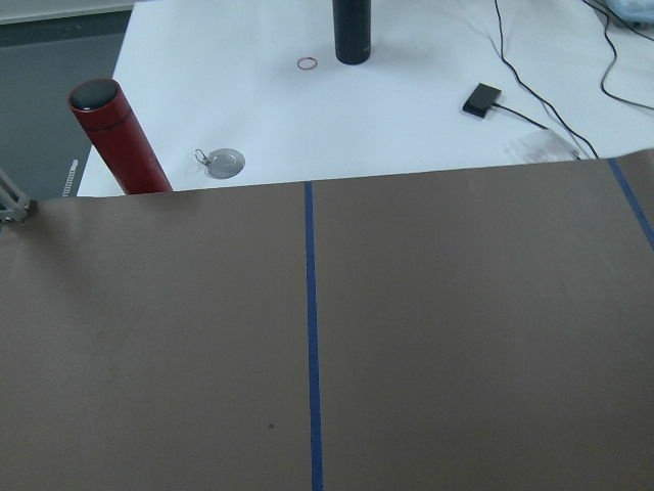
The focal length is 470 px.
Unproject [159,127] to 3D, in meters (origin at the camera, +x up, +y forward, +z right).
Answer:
(0.191, 0.754, -0.266)

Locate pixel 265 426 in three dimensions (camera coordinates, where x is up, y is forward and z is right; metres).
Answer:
(-0.174, 0.463, -0.060)

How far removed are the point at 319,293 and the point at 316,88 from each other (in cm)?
41.0

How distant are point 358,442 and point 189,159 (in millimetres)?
481

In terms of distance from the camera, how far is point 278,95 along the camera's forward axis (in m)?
0.789

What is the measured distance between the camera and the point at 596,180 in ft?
1.953

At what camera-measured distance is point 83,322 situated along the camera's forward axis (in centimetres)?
53.4

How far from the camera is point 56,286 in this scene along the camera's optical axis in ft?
1.840

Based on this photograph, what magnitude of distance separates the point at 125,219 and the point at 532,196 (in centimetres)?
51.5

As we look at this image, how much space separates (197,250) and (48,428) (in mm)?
239

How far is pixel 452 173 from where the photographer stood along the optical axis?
0.614m

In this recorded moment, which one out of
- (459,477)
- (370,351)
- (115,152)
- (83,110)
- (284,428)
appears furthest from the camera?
(115,152)

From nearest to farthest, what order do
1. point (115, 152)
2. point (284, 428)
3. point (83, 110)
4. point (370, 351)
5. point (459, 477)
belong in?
point (459, 477)
point (284, 428)
point (370, 351)
point (83, 110)
point (115, 152)

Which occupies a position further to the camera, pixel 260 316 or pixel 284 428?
pixel 260 316

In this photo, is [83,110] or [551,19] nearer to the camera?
[83,110]

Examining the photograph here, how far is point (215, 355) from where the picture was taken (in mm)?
505

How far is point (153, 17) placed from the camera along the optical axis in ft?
3.021

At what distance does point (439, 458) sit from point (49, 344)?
429mm

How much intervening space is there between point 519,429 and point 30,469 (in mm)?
471

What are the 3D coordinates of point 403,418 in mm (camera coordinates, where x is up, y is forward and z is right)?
(-166, 459, 74)

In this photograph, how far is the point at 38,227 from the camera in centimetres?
60.7

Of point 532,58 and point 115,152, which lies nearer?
point 115,152

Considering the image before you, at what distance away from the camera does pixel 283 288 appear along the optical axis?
542 millimetres
